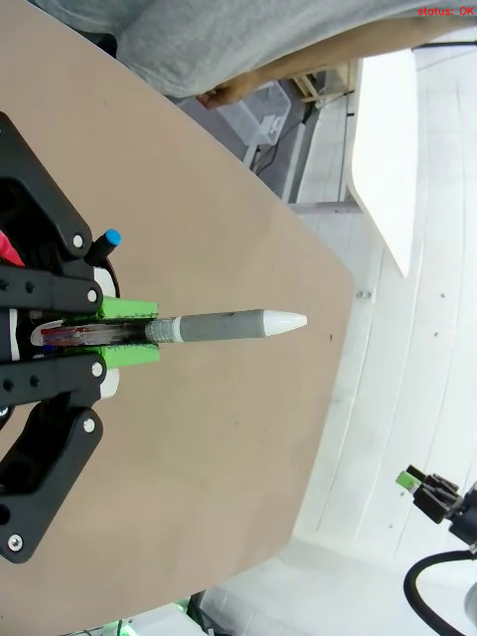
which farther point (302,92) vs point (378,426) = point (302,92)
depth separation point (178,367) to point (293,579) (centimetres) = 105
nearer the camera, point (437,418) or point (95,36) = point (95,36)
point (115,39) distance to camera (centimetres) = 35
